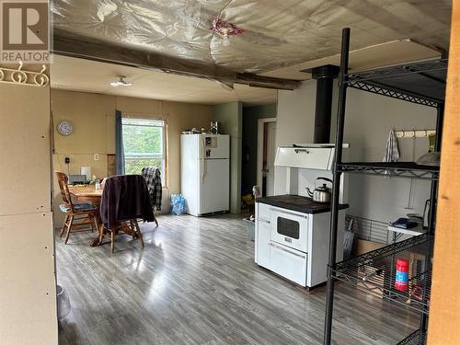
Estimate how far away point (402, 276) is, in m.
1.359
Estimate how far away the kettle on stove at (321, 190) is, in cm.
317.2
